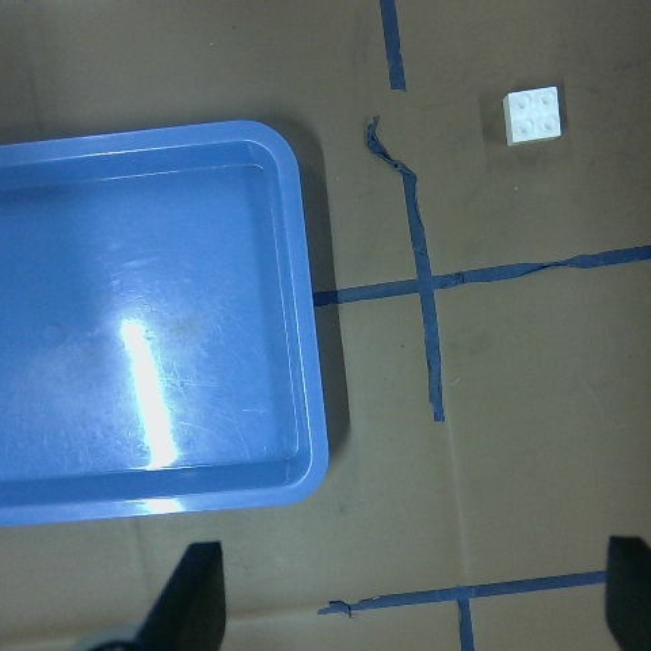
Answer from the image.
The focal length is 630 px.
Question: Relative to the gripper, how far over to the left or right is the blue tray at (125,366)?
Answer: Roughly 19.0 centimeters to the left.

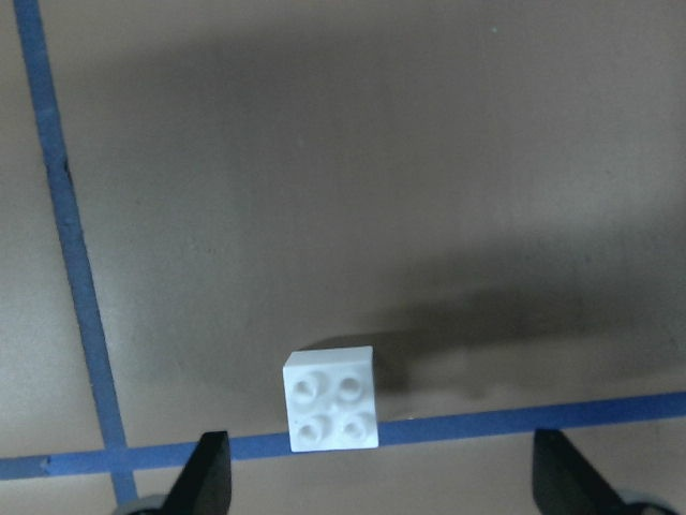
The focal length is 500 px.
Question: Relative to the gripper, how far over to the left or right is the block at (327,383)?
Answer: Roughly 1.9 centimeters to the left.

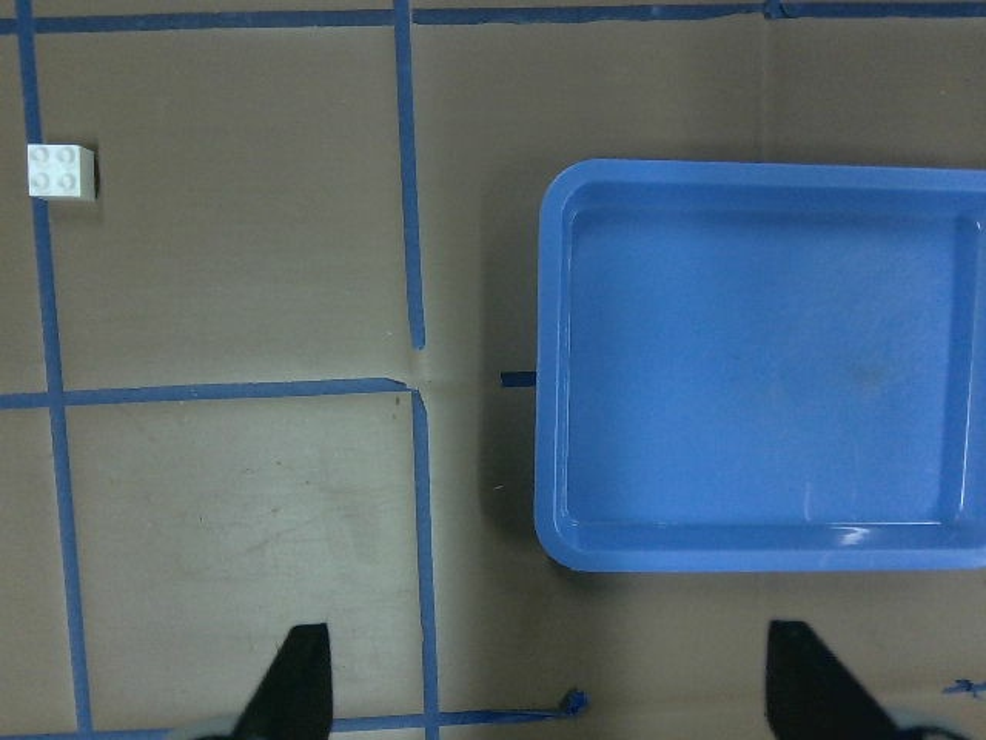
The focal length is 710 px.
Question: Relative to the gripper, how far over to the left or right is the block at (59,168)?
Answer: Roughly 29.0 centimeters to the left.

